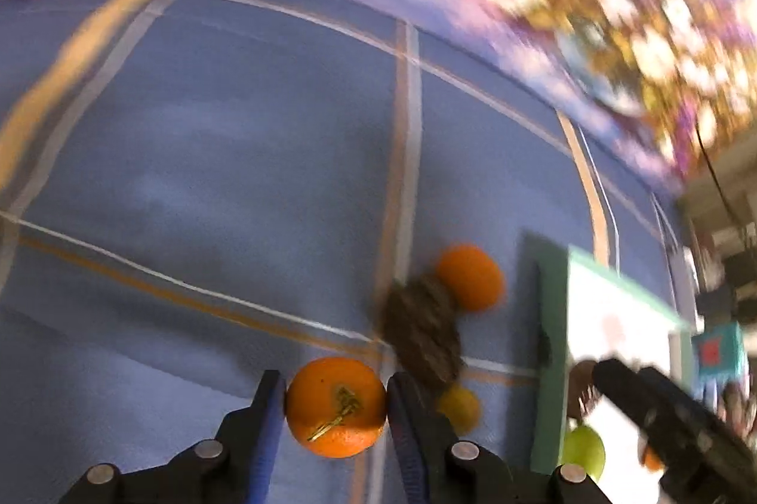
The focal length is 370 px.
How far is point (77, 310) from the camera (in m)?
0.133
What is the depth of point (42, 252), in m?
0.132
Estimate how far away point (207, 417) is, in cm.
14.1
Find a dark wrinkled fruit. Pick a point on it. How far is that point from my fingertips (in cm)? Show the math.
Where the fingertips would meet: at (330, 378), depth ≈ 13.1 cm
Dark wrinkled fruit: at (420, 309), depth ≈ 15.9 cm
Ahead = object depth - fingertip depth = 15.9 - 13.1 = 2.8 cm
Right of the fingertips ≈ 4.0 cm
Down from the fingertips ≈ -2.3 cm
Total distance = sqrt(ahead^2 + right^2 + down^2) = sqrt(2.8^2 + 4.0^2 + (-2.3)^2) = 5.4 cm
